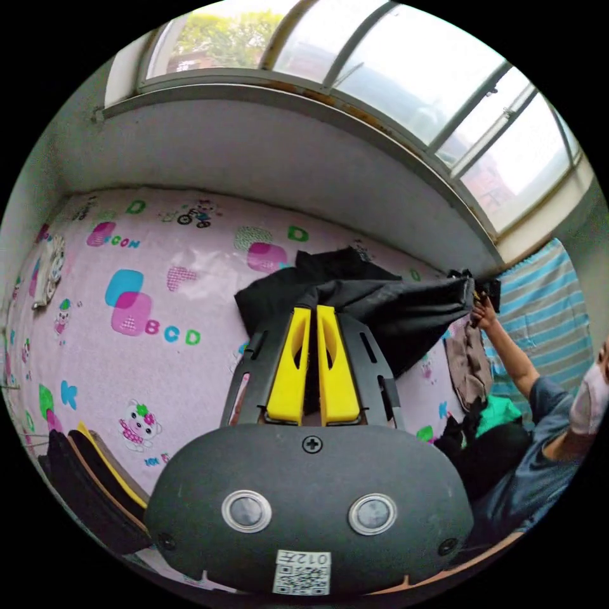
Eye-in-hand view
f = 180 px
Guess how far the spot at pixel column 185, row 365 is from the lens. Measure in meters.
About 0.289 m.

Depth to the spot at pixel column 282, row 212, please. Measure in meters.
About 0.548 m.

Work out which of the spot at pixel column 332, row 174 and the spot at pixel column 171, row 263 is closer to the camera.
The spot at pixel column 171, row 263.

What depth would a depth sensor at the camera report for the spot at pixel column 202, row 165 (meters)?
About 0.384 m.

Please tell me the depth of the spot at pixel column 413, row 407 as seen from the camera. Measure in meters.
About 0.433 m.

